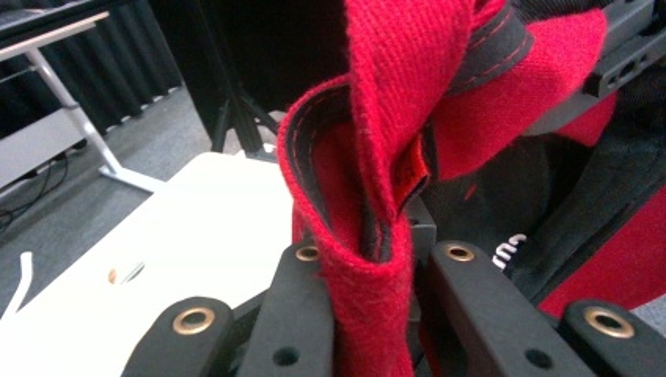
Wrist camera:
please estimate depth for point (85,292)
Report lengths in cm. That's 42.6 cm.
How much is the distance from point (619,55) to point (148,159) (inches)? The distance is about 78.3 in.
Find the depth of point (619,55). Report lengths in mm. That's 98 mm.
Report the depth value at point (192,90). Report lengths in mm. About 1422 mm.
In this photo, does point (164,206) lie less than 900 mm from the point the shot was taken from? Yes.
